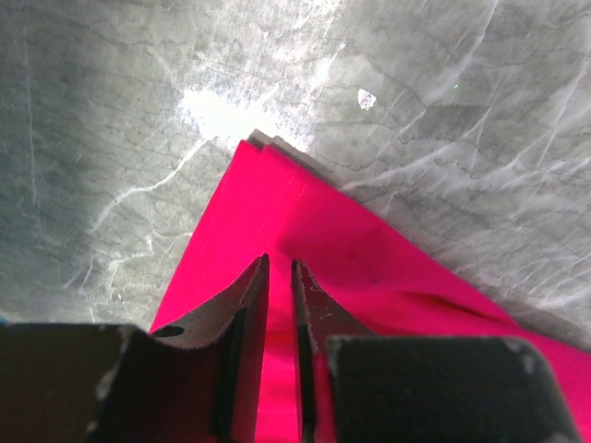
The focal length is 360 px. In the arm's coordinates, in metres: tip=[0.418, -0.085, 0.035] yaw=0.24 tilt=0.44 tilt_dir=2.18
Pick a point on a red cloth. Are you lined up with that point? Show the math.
Red cloth: at (270, 207)
Where the gripper would land: (289, 241)
Error right in the image ≈ -0.010 m
Error up in the image ≈ 0.016 m
Image right, in the arm's axes = (cos(yaw), sin(yaw)) = (cos(0.24), sin(0.24)) = (0.971, 0.238)
Image up, in the arm's axes = (-sin(yaw), cos(yaw)) = (-0.238, 0.971)
Move = error right · image right + error up · image up = -0.010 · (0.971, 0.238) + 0.016 · (-0.238, 0.971) = (-0.014, 0.013) m
Target = tip + move = (0.418, -0.085) + (-0.014, 0.013) = (0.404, -0.072) m
Distance to move = √((-0.014)² + 0.013²) = 0.019 m
Lined up (within 0.02 m)? 0.019 < 0.02, so yes
